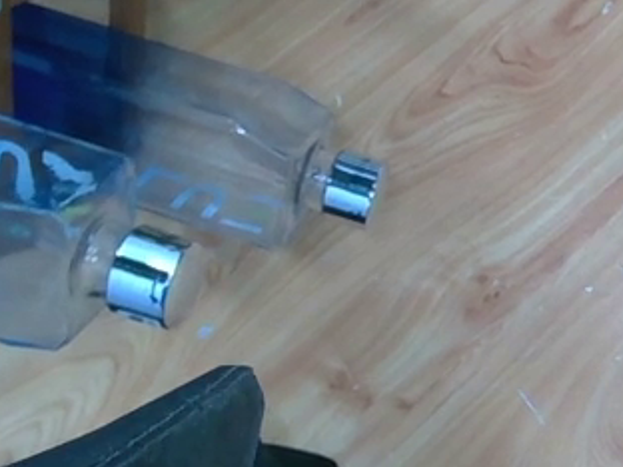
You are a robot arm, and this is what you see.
Operator: Estimate the real-world distance between pixel (266, 312) and pixel (316, 420).
Robot: ~0.063 m
Operator: whats closer to the camera pixel (162, 52) or pixel (84, 164)
Robot: Pixel (84, 164), by the look of it.
Operator: Where along the depth axis is pixel (64, 270), counting from the camera?
Robot: Maybe 0.321 m.
Operator: In terms of distance to the camera, which is greater: pixel (316, 420) or pixel (4, 234)?
Robot: It would be pixel (316, 420).
Operator: From the camera's viewpoint, is pixel (238, 194) closer in than pixel (266, 312)?
Robot: Yes
Operator: How far is pixel (238, 194) away from pixel (84, 164)?
Robot: I get 0.080 m.
Operator: Roughly how far is pixel (64, 270) from pixel (4, 234) in the actual scene?
Robot: Just about 0.022 m.
